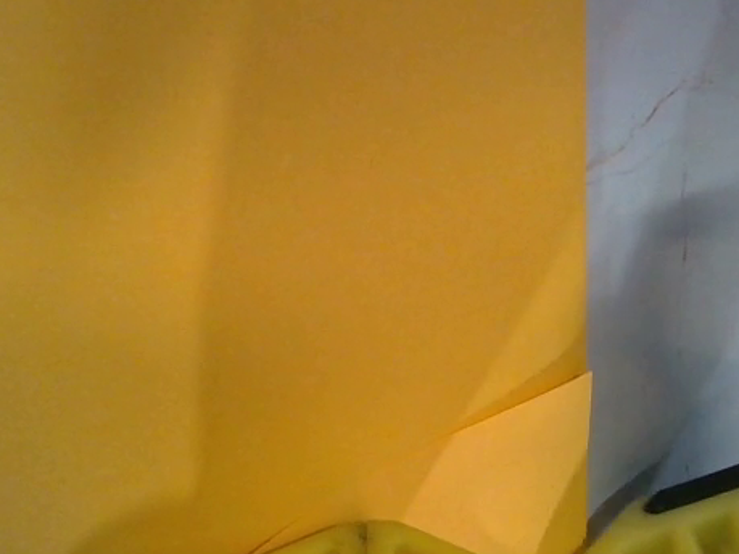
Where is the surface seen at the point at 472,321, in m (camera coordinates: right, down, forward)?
(0.016, 0.007, 0.100)

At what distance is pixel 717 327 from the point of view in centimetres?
15.7

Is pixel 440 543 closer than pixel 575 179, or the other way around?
pixel 440 543

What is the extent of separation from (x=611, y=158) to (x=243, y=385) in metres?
0.08

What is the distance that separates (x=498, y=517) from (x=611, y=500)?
42 millimetres

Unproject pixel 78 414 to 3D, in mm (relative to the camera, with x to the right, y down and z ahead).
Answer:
(-31, 14, 65)

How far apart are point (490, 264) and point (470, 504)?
1.61 inches

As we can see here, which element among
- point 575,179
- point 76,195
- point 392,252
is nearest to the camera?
point 76,195

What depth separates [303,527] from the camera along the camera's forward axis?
0.09 meters

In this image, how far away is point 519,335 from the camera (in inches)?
4.23

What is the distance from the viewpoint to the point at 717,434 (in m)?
0.17

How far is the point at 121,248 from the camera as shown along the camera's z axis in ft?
0.21

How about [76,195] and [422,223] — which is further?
[422,223]

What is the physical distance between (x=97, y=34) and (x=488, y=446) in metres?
0.08

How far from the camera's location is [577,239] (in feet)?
0.37

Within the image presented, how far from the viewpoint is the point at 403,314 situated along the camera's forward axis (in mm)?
91

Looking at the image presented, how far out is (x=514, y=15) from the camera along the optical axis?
0.314 feet

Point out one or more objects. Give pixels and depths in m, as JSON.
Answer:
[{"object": "paper", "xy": [211, 224], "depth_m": 0.071}]
